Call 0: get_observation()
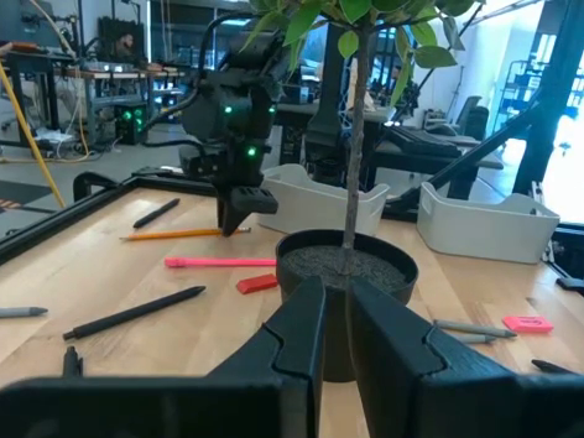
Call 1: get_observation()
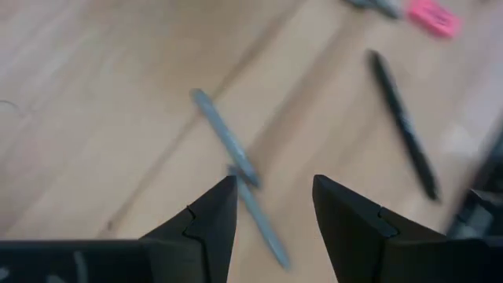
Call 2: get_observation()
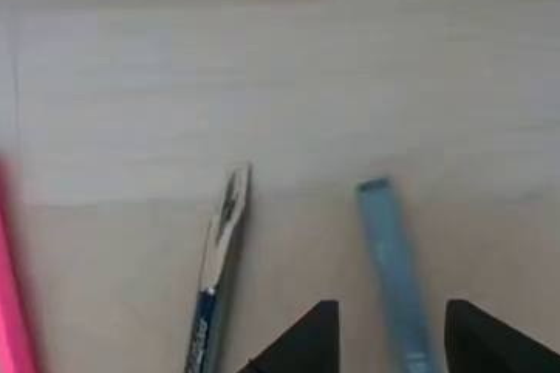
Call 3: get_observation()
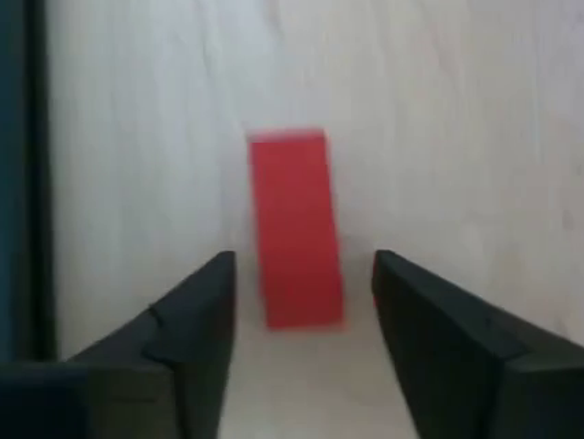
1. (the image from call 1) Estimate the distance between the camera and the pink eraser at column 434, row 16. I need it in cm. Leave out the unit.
24.3
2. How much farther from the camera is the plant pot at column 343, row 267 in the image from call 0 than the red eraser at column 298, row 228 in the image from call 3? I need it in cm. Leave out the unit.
23.8
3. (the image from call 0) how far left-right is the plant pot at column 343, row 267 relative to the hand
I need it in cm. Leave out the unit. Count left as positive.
-2.6
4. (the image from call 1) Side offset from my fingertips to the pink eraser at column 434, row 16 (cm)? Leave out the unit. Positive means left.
-16.4
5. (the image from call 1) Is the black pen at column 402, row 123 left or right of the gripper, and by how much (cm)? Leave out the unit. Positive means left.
-12.2
